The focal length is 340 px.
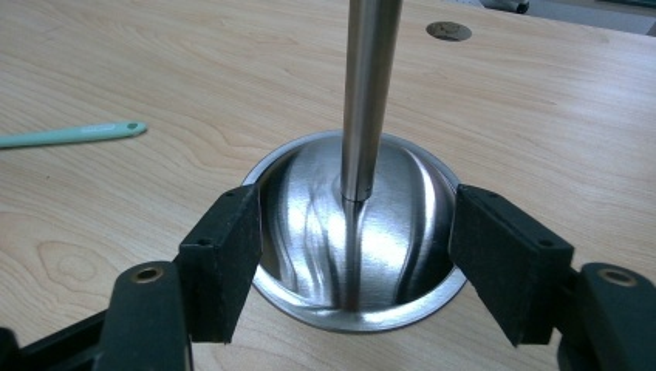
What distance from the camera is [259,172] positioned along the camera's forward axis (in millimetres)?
222

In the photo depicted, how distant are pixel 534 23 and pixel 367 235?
359mm

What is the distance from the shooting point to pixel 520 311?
73mm

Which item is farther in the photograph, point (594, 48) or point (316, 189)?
point (594, 48)

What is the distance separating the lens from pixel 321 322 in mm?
159

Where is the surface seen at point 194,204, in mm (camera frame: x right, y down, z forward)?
(-83, 11, 210)

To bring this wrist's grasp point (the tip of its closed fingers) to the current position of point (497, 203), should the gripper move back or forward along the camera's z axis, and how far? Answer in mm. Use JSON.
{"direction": "back", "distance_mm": 24}

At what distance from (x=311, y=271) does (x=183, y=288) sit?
10.9 cm

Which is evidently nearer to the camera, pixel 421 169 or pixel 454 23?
pixel 421 169

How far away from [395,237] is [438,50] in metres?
0.24

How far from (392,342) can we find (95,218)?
0.18 meters

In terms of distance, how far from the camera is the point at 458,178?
0.22 meters

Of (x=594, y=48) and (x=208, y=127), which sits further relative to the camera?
(x=594, y=48)

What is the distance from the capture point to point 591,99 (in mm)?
281

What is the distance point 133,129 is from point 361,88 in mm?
201

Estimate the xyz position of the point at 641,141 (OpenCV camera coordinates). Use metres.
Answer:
(0.232, -0.033, 0.246)

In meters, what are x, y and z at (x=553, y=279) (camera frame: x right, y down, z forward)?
(0.047, 0.019, 0.069)

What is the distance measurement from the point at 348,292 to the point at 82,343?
0.404 ft

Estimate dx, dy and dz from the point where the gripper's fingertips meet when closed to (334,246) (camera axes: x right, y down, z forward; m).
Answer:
(-0.004, 0.024, 0.069)

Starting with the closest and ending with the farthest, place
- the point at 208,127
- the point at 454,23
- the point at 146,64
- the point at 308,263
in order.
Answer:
1. the point at 308,263
2. the point at 208,127
3. the point at 146,64
4. the point at 454,23

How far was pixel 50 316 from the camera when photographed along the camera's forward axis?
164mm

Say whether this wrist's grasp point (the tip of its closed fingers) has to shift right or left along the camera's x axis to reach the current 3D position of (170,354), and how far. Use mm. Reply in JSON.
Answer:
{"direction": "left", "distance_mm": 31}

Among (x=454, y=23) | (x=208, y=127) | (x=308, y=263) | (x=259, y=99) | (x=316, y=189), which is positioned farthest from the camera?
(x=454, y=23)

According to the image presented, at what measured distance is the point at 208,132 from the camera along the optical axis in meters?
0.26

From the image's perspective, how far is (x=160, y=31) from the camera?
0.37 m

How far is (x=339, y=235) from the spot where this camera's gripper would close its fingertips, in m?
0.07

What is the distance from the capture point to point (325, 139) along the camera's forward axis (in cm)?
24.2
